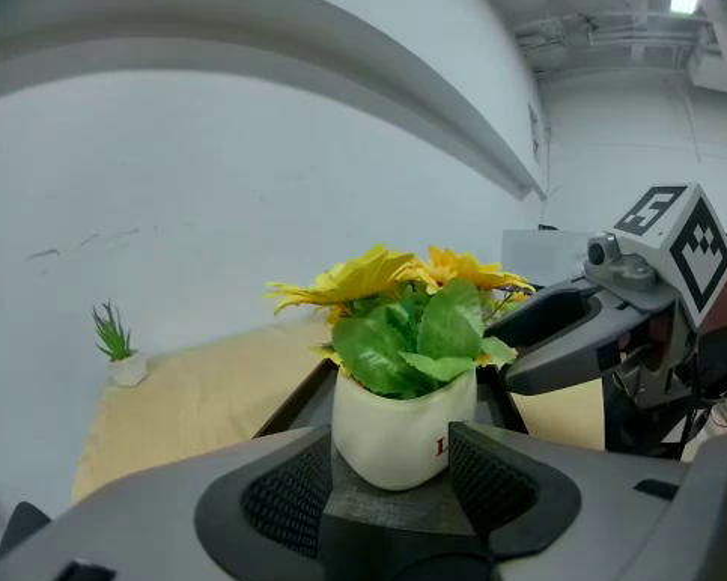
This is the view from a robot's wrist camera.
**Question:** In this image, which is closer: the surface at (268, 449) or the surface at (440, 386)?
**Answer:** surface at (268, 449)

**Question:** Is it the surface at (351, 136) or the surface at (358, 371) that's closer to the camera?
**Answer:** surface at (358, 371)

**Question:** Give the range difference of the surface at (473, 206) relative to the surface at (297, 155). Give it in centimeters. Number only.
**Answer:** 58.4

